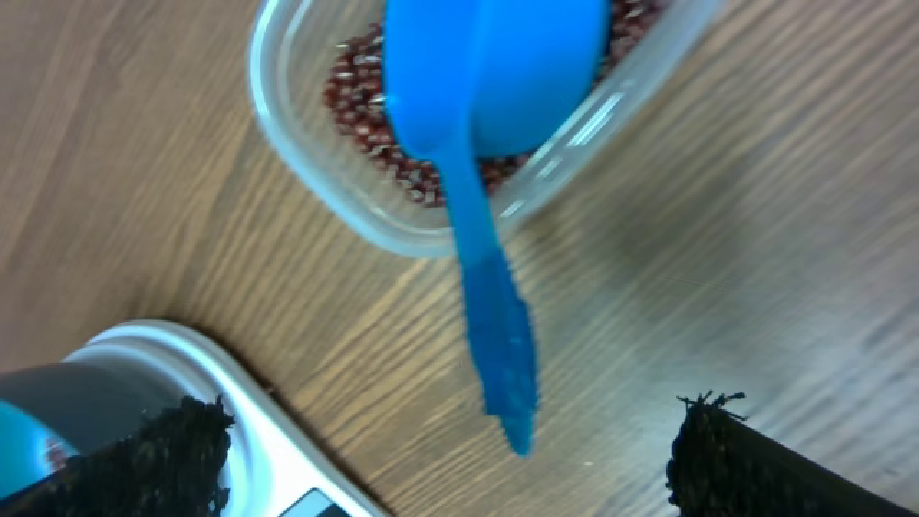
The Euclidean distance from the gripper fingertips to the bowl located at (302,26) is 15.1 centimeters.
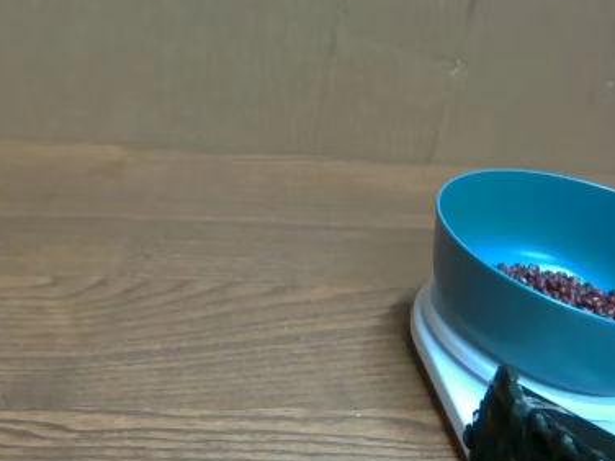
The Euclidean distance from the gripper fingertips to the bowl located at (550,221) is 36.3 centimeters.
